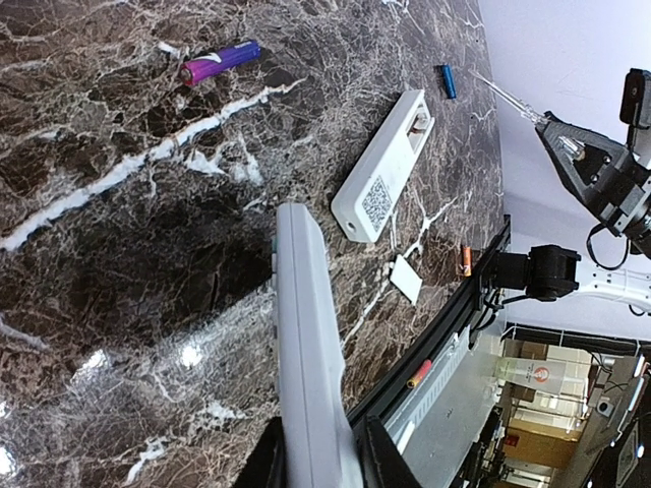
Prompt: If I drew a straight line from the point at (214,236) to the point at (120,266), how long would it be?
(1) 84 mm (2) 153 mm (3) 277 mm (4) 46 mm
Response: 4

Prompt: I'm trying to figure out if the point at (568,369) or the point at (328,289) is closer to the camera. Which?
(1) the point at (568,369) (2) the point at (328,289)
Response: 2

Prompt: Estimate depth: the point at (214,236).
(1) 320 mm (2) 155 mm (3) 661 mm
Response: 2

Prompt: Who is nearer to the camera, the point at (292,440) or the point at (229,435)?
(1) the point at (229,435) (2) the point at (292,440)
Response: 2

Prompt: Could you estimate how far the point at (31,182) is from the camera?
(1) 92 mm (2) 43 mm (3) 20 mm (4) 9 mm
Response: 1

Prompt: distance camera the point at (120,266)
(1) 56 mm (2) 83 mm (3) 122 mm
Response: 3

